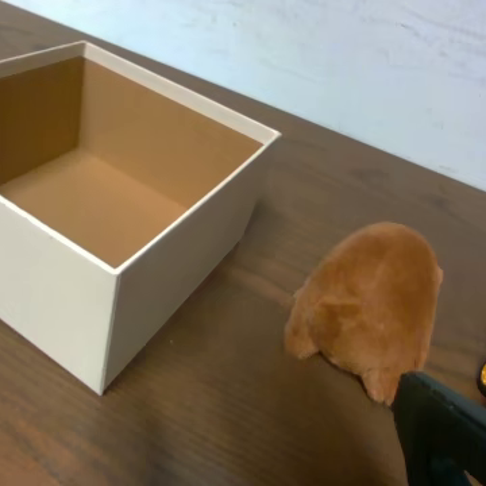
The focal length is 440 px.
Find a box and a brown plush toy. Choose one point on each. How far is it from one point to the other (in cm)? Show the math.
Box: pixel (70, 174), depth: about 38.8 cm
Brown plush toy: pixel (361, 319), depth: about 25.5 cm
Offset in the image plane: about 22.9 cm
Depth offset = 38.8 - 25.5 = 13.3 cm
Straight-line distance = sqrt(offset in the image plane^2 + depth offset^2) = sqrt(22.9^2 + 13.3^2) = 26.5 cm
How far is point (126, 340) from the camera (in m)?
0.24
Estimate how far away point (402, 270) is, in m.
0.24
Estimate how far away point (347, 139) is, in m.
0.57
